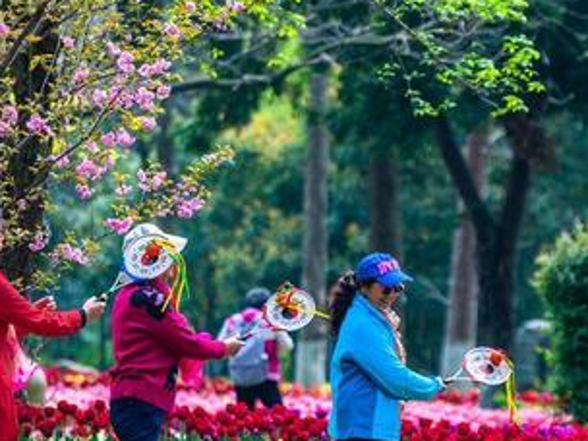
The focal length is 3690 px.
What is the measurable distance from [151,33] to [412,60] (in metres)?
18.5

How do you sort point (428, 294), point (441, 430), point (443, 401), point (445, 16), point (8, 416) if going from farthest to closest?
point (428, 294), point (443, 401), point (445, 16), point (441, 430), point (8, 416)

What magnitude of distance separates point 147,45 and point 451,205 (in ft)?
179

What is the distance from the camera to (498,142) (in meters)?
66.5

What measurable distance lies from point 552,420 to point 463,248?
2138 centimetres

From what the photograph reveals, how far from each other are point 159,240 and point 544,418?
18852 millimetres

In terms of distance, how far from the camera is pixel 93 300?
1795cm

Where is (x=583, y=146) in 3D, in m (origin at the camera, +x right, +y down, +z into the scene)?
(5.76, -1.48, 73.41)

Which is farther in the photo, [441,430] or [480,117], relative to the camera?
[480,117]

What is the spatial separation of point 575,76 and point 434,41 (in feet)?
50.1

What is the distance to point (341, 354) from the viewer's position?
20022 mm

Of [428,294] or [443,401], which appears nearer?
[443,401]

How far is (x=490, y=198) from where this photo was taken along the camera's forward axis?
75046 mm

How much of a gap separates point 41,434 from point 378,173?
99.3 ft

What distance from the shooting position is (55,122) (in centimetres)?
2246

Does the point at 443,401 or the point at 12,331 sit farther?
the point at 443,401

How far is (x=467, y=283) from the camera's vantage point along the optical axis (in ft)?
187

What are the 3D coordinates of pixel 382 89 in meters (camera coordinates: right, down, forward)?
(1.10, -1.63, 46.17)

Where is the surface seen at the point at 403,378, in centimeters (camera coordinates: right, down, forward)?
(58, 84, 1961)

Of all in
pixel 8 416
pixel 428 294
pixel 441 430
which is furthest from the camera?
pixel 428 294

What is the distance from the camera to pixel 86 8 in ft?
70.6

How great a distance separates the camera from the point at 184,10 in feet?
72.1

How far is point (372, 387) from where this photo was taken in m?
20.1
